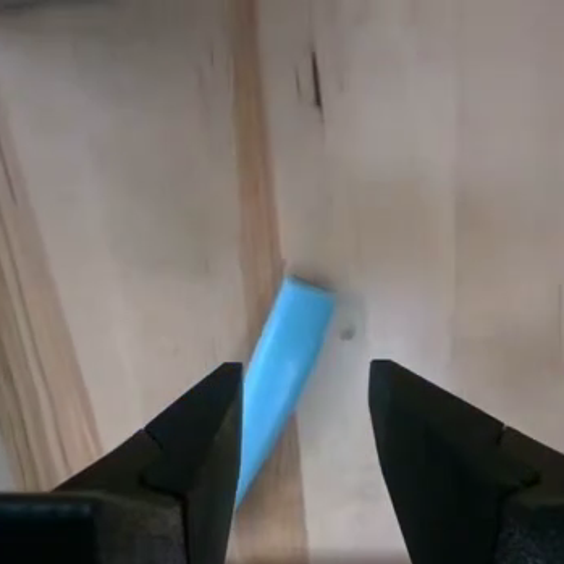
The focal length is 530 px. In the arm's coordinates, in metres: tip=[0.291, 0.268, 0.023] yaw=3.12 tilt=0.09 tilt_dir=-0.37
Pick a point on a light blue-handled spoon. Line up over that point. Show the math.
Light blue-handled spoon: at (286, 349)
Where the gripper would land: (314, 342)
Offset right in the image ≈ -0.007 m
Offset up in the image ≈ -0.001 m
Image right, in the arm's axes = (cos(yaw), sin(yaw)) = (cos(3.12), sin(3.12)) = (-1.000, 0.022)
Image up, in the arm's axes = (-sin(yaw), cos(yaw)) = (-0.022, -1.000)
Move = offset right · image right + offset up · image up = -0.007 · (-1.000, 0.022) + (-0.001) · (-0.022, -1.000) = (0.007, 0.001) m
Goal = tip + move = (0.291, 0.268) + (0.007, 0.001) = (0.298, 0.269) m
Distance to move = √(0.007² + 0.001²) = 0.007 m
Already lined up (within 0.02 m)? 0.007 < 0.02, so yes
